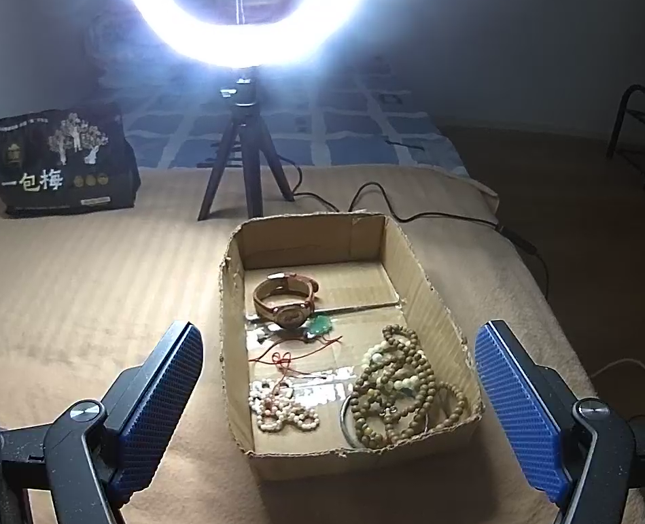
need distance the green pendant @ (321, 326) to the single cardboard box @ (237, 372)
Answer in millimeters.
106 mm.
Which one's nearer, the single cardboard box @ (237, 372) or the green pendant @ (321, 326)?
The single cardboard box.
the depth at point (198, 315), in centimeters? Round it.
41 cm.
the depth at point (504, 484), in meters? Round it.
0.27 m.
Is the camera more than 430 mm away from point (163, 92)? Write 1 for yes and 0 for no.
1
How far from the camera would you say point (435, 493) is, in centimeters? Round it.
27 cm.
